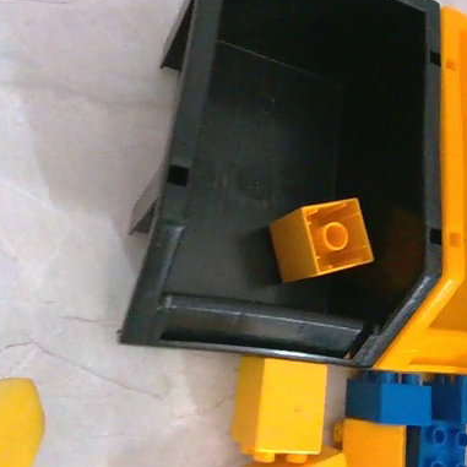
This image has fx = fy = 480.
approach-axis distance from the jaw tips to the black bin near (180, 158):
3.5 inches.
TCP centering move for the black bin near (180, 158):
1.3 inches left, then 0.8 inches up.
